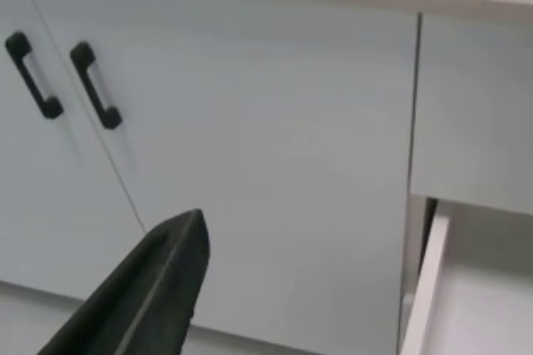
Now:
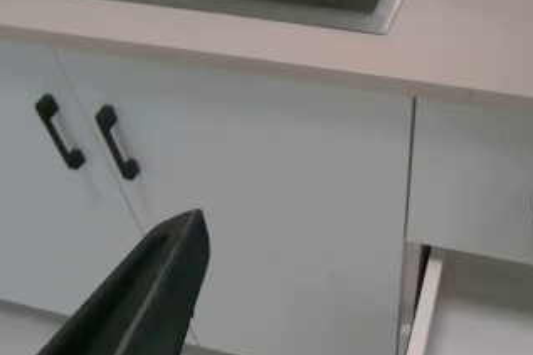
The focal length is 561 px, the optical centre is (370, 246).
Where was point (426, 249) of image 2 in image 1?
[432, 204]
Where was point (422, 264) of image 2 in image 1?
[427, 222]
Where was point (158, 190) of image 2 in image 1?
[143, 144]
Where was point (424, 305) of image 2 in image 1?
[428, 269]
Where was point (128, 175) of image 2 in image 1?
[109, 125]
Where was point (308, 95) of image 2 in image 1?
[301, 16]
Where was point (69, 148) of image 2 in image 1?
[45, 96]
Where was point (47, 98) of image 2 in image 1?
[18, 36]
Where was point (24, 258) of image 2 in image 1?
[4, 228]
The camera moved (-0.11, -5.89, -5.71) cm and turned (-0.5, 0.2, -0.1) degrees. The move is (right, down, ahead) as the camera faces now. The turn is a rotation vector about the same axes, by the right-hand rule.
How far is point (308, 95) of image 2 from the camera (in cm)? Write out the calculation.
In image 1: (301, 16)
Lens distortion: small
Without the rotation = (301, 16) rotated by (0.5, -0.2, 0.1) degrees = (299, 10)
Disparity in y = 10 - 95 = -85 px
Pixels from centre = 10 - 246 = -236 px
Depth = (focal length * move down - pixels from centre * move ahead) / disparity = (561 * (-5.89) - (-236) * (-5.71)) / (-85) = (-3304.29 - 1347.56) / (-85) = -4651.85 / (-85) = 54.7 cm
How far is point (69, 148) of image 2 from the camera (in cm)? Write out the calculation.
In image 1: (45, 96)
Lens distortion: small
Without the rotation = (45, 96) rotated by (0.5, -0.2, 0.1) degrees = (42, 90)
Disparity in y = 90 - 148 = -58 px
Pixels from centre = 90 - 246 = -156 px
Depth = (focal length * move down - pixels from centre * move ahead) / disparity = (561 * (-5.89) - (-156) * (-5.71)) / (-58) = (-3304.29 - 890.76) / (-58) = -4195.05 / (-58) = 72.3 cm
